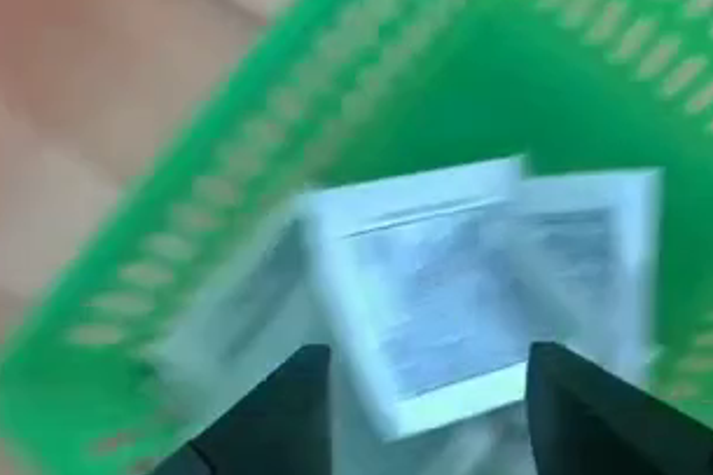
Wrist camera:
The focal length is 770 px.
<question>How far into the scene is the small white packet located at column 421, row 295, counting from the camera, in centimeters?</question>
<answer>The camera is 15.2 centimeters from the small white packet located at column 421, row 295.</answer>
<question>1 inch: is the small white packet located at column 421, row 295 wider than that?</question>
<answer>Yes</answer>
